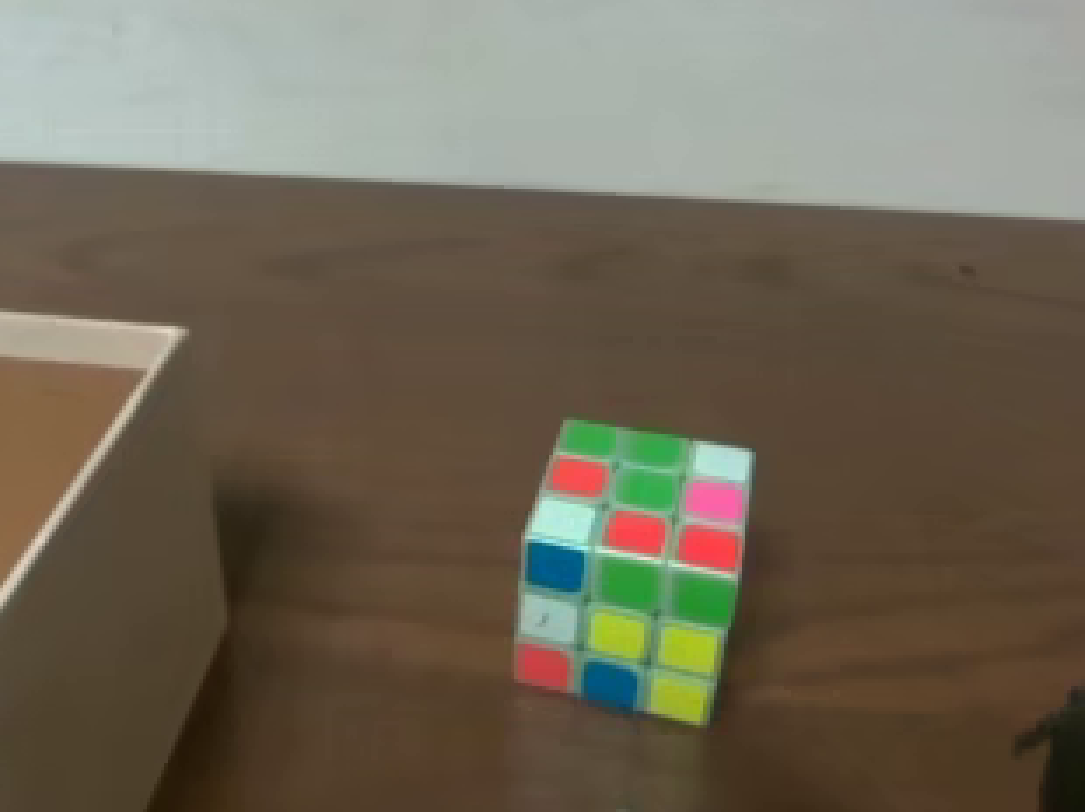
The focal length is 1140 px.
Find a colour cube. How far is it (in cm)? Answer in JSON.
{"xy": [631, 547], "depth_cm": 28.4}
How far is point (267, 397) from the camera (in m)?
0.442
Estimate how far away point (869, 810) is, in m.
0.285
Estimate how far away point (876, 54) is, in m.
0.575
